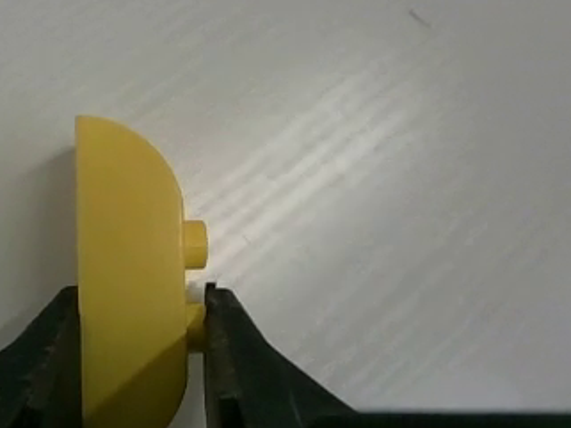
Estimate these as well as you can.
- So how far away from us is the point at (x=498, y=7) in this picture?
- The camera is separated from the point at (x=498, y=7) by 17.9 centimetres.
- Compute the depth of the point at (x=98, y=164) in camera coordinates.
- The point at (x=98, y=164) lies at roughly 12.4 centimetres from the camera.
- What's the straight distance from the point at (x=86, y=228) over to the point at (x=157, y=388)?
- The direct distance between the point at (x=86, y=228) and the point at (x=157, y=388) works out to 3.1 centimetres.
